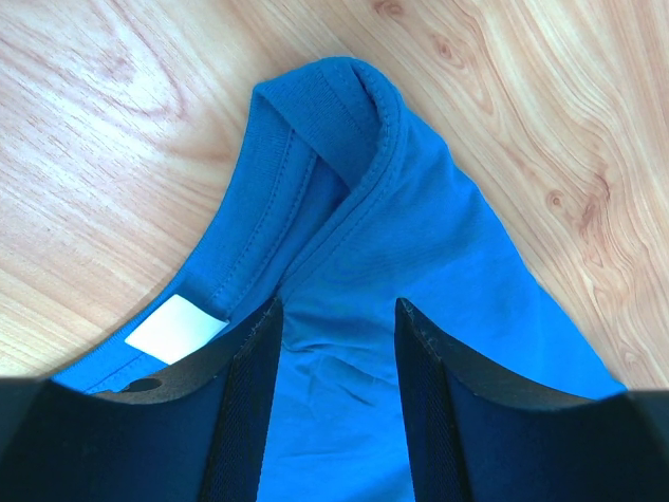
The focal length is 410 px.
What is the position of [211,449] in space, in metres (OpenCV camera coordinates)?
(-0.021, 0.034, 0.069)

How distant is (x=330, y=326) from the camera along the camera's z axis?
0.512 feet

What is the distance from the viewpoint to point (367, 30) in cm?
12.1

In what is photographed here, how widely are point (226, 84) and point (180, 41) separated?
0.051 feet

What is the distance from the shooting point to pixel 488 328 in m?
0.174

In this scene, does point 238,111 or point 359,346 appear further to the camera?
point 359,346

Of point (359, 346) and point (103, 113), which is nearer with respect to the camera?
point (103, 113)

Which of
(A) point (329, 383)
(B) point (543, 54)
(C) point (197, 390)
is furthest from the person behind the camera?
(A) point (329, 383)

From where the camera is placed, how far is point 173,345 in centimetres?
14.5

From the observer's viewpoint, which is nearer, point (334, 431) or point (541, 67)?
point (541, 67)

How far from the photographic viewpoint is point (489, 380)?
7.7 centimetres

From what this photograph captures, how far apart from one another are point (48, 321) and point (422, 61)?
0.148 metres

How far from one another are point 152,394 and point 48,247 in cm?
8.8

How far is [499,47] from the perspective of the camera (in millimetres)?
131

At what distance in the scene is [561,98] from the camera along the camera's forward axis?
144 millimetres

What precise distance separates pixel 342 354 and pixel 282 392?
0.030 m

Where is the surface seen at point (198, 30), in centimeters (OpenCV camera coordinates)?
(-3.7, -6.0, 11.2)

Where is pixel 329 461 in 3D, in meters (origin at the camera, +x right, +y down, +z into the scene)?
(-0.002, 0.098, 0.190)

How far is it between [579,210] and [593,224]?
0.037 ft

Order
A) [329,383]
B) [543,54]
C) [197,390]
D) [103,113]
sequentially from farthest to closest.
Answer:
[329,383] → [543,54] → [103,113] → [197,390]

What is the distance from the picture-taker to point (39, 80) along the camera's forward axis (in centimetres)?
10.9

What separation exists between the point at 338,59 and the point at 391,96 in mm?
19

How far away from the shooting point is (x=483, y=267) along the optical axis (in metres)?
0.159
